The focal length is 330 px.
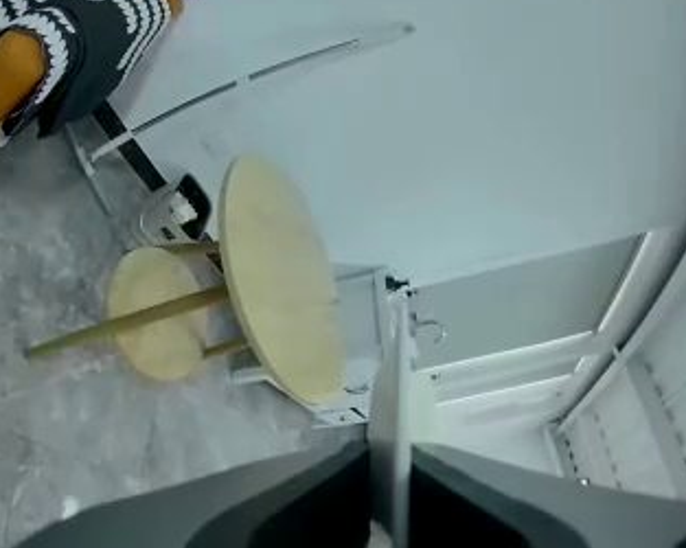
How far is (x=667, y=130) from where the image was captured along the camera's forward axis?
98.8 cm

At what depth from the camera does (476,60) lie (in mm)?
908

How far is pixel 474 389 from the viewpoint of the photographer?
3.109 metres

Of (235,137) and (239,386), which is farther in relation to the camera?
(239,386)

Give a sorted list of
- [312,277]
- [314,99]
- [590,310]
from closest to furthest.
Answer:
[312,277], [314,99], [590,310]

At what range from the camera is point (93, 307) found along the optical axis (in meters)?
0.909

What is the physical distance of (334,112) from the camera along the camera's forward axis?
105.7cm

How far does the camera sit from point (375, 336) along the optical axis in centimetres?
139.0

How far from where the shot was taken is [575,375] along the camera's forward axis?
3.093 metres

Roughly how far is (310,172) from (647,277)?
2.319 m

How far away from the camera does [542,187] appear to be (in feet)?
4.131

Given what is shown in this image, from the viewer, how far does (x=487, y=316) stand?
224.8 centimetres

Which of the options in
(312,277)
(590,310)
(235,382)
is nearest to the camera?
(312,277)

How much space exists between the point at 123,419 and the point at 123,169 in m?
0.885

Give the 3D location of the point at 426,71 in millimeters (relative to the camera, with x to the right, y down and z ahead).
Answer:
(255, -655, 948)

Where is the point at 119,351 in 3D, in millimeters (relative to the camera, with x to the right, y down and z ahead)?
(-735, 247, 974)

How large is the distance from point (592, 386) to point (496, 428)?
5.919 ft

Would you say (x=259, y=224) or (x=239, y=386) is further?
(x=239, y=386)

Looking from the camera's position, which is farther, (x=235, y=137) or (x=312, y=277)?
(x=235, y=137)

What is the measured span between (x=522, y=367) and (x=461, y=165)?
90.00 inches

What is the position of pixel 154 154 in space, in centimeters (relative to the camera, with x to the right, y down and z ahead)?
(-71.1, -44.8, 114.1)

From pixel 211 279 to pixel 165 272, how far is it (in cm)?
66.3

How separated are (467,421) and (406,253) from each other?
3403 millimetres
